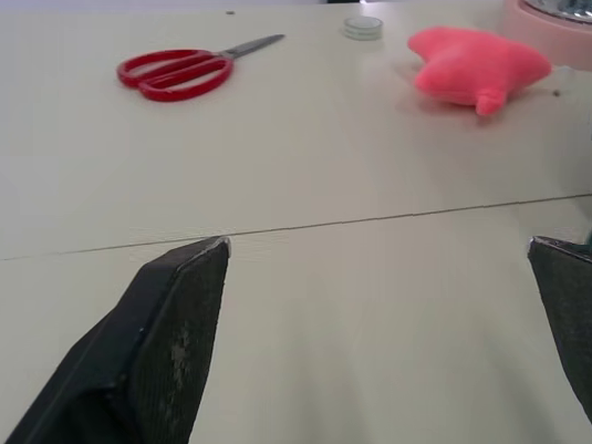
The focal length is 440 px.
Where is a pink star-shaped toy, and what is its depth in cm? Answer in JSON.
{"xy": [471, 66], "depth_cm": 31.9}
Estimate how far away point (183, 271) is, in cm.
7.4
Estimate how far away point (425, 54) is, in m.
0.356
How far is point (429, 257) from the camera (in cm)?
22.3
